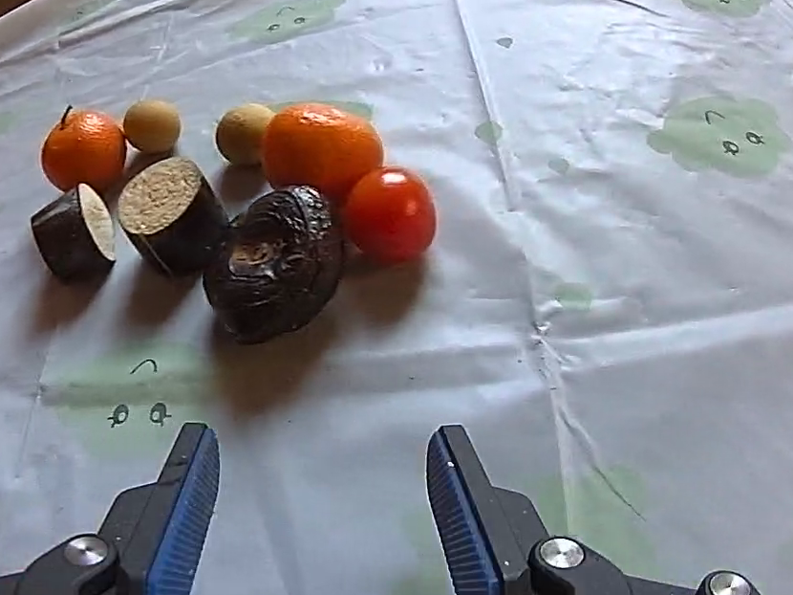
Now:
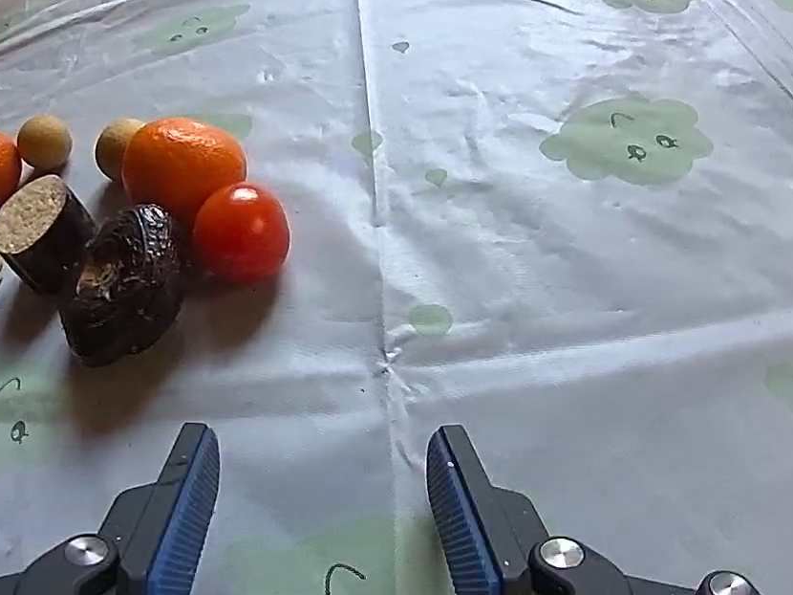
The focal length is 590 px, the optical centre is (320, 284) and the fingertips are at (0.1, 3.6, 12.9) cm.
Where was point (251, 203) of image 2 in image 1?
[402, 186]
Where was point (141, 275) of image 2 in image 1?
[306, 254]
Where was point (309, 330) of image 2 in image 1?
[460, 307]
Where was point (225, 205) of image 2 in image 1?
[376, 187]
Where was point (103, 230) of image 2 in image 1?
[252, 210]
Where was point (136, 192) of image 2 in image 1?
[280, 174]
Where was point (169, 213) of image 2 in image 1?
[324, 195]
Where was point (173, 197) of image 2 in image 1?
[322, 179]
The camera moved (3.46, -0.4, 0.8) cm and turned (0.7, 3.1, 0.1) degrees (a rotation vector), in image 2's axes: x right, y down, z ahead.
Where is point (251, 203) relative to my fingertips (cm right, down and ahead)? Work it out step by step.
Same point in image 1: (402, 186)
Lens distortion: small
With the camera's turn undone = (402, 186) rotated by (-0.7, -3.1, -0.1) degrees = (369, 194)
Shift in x = 369 − 251 = 118 px
Pixels from centre = 369 − 320 = 49 px
Depth = (focal length × move right − pixels from centre × move ahead) ÷ shift = (590 × 3.46 − 49 × 0.8) ÷ 118 = (2041.4 − 39.2) ÷ 118 = 2002.2 ÷ 118 = 17.0 cm
Right of the camera = (x − centre x) × depth ÷ focal length = (251 − 320) × 17.0 ÷ 590 = -2.0 cm
Down from the camera = (y − centre y) × depth ÷ focal length = (203 − 284) × 17.0 ÷ 590 = -2.3 cm
From the fingertips = (right, down, depth) − fingertips = (-2.0, -2.3, 17.0) − (0.1, 3.6, 12.9) = (-2.1, -5.9, 4.1) cm
Is that point where the fingertips would close? no
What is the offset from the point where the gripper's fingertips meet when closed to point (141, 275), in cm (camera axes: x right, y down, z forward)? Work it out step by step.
Same point in image 1: (306, 254)
Lens distortion: small
With the camera's turn undone = (306, 254) rotated by (-0.7, -3.1, -0.1) degrees = (274, 261)
Shift in x = 274 − 141 = 133 px
Pixels from centre = 274 − 320 = -46 px
Depth = (focal length × move right − pixels from centre × move ahead) ÷ shift = (590 × 3.46 − (-46) × 0.8) ÷ 133 = (2041.4 − (-36.8)) ÷ 133 = 2078.2 ÷ 133 = 15.6 cm
Right of the camera ≈ -4.9 cm
Down from the camera ≈ -0.2 cm
From the fingertips = (right, down, depth) − fingertips = (-4.9, -0.2, 15.6) − (0.1, 3.6, 12.9) = (-5.0, -3.8, 2.7) cm
Is that point where the fingertips would close? no
